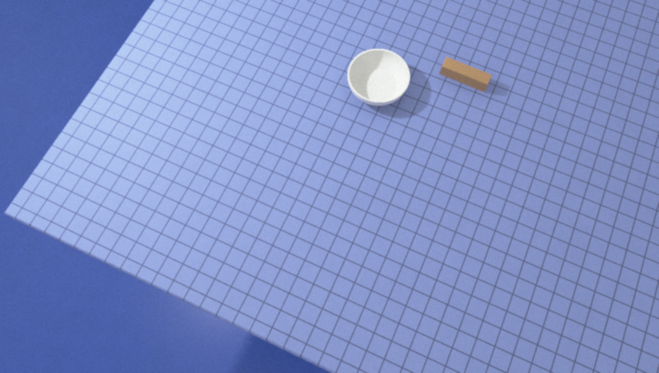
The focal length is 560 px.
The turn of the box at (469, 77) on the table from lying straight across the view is 26°.
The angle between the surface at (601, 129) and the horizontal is 0°.
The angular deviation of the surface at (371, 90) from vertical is 90°.
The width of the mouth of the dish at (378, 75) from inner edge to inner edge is 8 cm.
